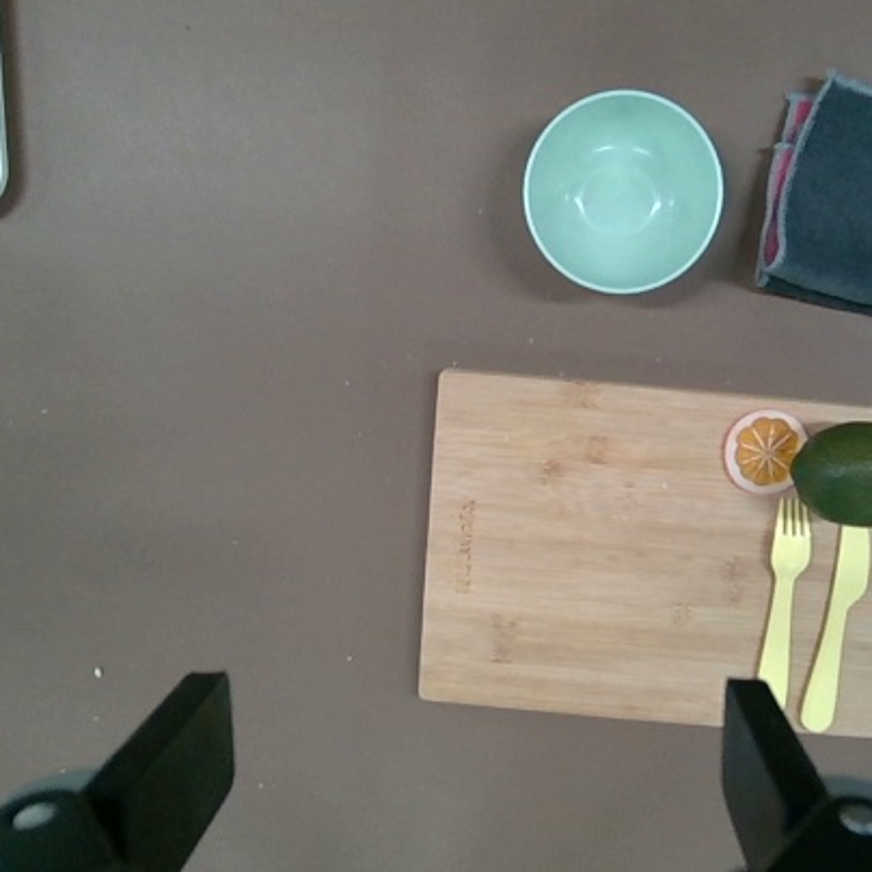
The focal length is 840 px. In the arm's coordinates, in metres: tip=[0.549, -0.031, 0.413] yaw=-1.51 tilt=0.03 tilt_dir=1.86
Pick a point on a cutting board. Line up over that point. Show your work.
Cutting board: at (601, 553)
Where the gripper would land: (537, 409)
Gap right in the image: about 0.042 m
Gap up in the image: about -0.102 m
Image right, in the arm's axes = (cos(yaw), sin(yaw)) = (cos(-1.51), sin(-1.51)) = (0.061, -0.998)
Image up, in the arm's axes = (-sin(yaw), cos(yaw)) = (0.998, 0.061)
Move = gap right * image right + gap up * image up = 0.042 * (0.061, -0.998) + (-0.102) * (0.998, 0.061) = (-0.099, -0.048) m
Goal = tip + move = (0.549, -0.031) + (-0.099, -0.048) = (0.450, -0.079) m
Distance to move = sqrt((-0.099)^2 + (-0.048)^2) = 0.110 m
Already lined up (within 0.02 m)? 0.110 >= 0.02, so no
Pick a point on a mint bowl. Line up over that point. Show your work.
Mint bowl: at (624, 173)
Where the gripper would land: (537, 409)
Gap right in the image: about 0.058 m
Gap up in the image: about 0.154 m
Image right, in the arm's axes = (cos(yaw), sin(yaw)) = (cos(-1.51), sin(-1.51)) = (0.061, -0.998)
Image up, in the arm's axes = (-sin(yaw), cos(yaw)) = (0.998, 0.061)
Move = gap right * image right + gap up * image up = 0.058 * (0.061, -0.998) + 0.154 * (0.998, 0.061) = (0.157, -0.048) m
Goal = tip + move = (0.549, -0.031) + (0.157, -0.048) = (0.706, -0.079) m
Distance to move = sqrt(0.157^2 + (-0.048)^2) = 0.164 m
Already lined up (within 0.02 m)? 0.164 >= 0.02, so no
